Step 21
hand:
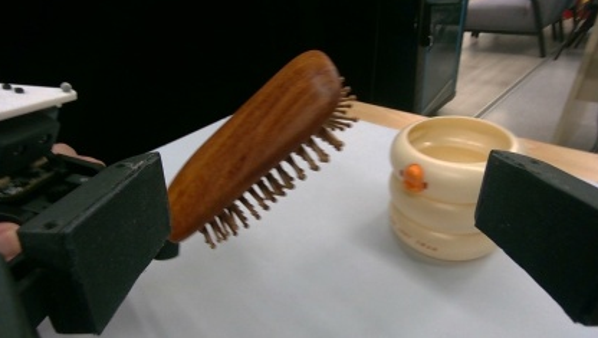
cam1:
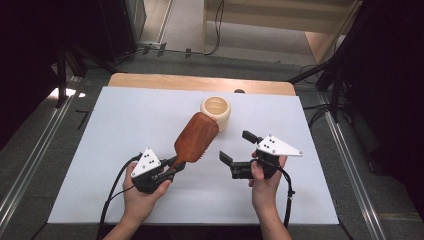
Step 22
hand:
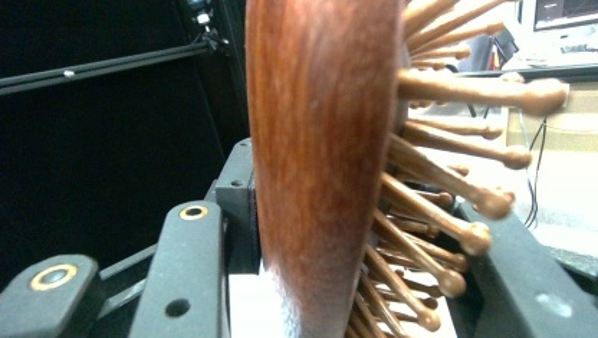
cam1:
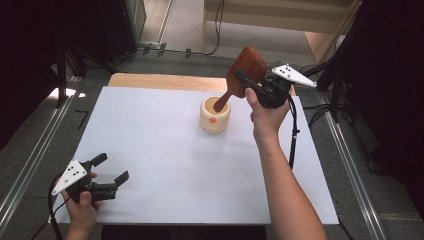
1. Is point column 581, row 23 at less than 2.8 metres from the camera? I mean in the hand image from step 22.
yes
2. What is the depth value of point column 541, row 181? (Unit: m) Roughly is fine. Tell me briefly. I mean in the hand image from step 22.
It's roughly 1.3 metres from the lens.
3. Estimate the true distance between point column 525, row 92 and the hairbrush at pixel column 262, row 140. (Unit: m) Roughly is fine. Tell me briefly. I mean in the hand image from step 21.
Looks like 2.6 metres.
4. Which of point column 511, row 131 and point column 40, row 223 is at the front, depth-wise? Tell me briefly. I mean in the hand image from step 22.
Point column 40, row 223 is in front.
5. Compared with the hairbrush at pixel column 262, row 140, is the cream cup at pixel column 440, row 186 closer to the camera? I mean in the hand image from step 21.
no
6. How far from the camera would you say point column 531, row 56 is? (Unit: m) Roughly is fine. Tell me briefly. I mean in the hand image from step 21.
Somewhere near 2.8 metres.
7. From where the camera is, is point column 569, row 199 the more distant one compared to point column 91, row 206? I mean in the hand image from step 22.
yes
